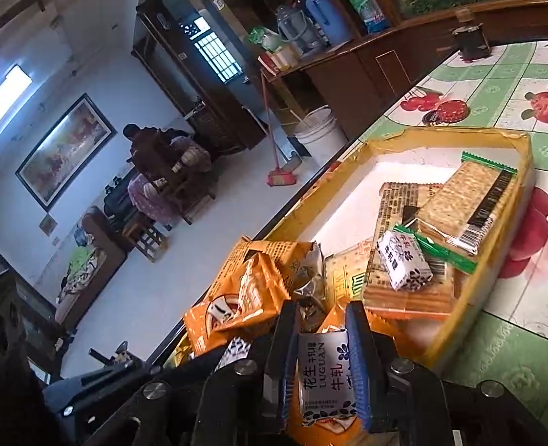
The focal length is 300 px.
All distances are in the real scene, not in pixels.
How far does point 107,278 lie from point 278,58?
3.901m

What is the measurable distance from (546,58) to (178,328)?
0.627 m

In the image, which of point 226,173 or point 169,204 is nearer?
point 169,204

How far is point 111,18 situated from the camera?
3.104 metres

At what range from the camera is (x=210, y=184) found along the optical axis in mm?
3752

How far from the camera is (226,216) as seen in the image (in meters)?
2.681

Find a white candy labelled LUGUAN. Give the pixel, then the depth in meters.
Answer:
[325,377], 0.099 meters

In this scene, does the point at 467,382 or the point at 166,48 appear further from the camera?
the point at 166,48

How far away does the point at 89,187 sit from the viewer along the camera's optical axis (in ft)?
14.142

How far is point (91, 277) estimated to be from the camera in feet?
12.872

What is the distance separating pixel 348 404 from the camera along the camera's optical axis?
90 mm

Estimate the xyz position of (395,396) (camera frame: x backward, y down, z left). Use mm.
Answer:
(-64, 45, -30)

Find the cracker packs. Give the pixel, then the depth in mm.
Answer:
(464,198), 163 mm

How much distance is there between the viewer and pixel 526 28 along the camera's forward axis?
23.78 inches

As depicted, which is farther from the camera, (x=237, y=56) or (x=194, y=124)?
(x=194, y=124)

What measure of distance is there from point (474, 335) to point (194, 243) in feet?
8.994

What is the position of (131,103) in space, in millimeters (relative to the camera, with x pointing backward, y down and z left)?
(-4324, -1955, 2432)

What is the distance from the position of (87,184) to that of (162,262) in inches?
103.01

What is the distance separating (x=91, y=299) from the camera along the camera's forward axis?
3897 millimetres
